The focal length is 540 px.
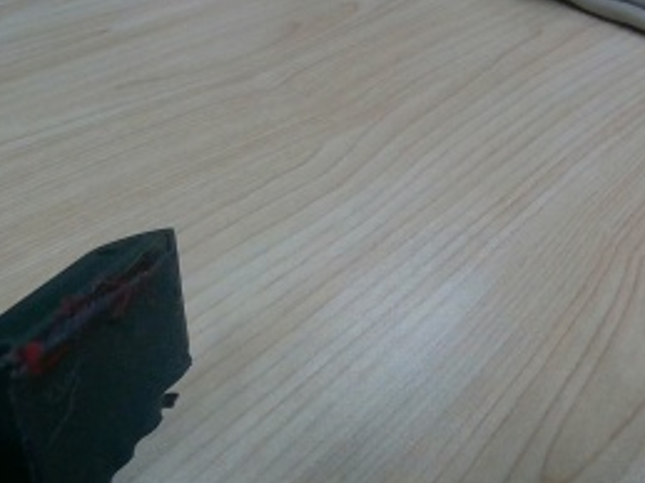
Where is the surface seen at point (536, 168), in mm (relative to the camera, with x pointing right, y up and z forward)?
(81, 28, 195)

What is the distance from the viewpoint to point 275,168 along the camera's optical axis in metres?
0.201

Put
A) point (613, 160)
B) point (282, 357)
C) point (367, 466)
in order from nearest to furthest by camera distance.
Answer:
point (367, 466), point (282, 357), point (613, 160)

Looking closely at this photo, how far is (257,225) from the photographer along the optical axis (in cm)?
17.9

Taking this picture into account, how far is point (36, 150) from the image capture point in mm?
214

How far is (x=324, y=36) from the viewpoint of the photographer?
0.277 metres

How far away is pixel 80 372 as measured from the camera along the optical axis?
0.068 metres

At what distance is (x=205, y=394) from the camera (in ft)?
0.447

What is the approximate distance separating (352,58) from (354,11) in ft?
0.188

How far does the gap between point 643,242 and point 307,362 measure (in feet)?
0.377

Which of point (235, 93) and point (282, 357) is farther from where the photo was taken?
point (235, 93)

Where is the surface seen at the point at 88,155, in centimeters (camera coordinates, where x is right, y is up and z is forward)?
(-8.5, 3.2, 21.1)

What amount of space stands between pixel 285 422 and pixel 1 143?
16.3 centimetres

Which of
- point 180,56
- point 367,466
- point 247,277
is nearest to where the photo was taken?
point 367,466

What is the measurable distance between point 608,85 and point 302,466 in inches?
8.53

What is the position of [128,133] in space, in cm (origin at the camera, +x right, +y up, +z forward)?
(-7.4, 4.2, 22.0)

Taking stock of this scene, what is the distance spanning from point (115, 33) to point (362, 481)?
0.841 ft

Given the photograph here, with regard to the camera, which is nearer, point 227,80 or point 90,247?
point 90,247

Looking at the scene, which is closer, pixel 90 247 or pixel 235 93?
pixel 90 247

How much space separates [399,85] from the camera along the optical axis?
0.240 m

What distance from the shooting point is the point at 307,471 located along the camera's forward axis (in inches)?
4.76

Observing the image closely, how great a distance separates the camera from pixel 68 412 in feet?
0.217
